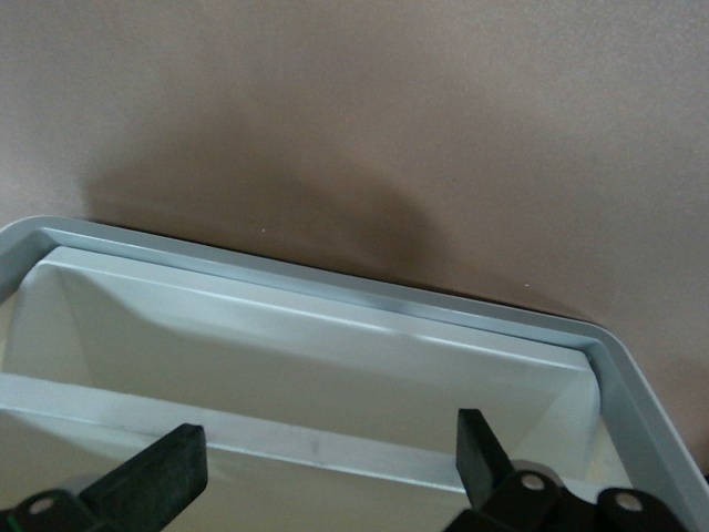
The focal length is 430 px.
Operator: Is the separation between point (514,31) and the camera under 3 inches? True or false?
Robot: False
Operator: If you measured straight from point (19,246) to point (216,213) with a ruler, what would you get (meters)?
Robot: 0.081 meters
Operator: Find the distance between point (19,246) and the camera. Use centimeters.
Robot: 17.8 centimeters
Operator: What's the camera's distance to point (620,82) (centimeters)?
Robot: 14.3 centimeters
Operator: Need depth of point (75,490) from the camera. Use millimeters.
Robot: 157 millimeters
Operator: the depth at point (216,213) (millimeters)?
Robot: 196 millimeters
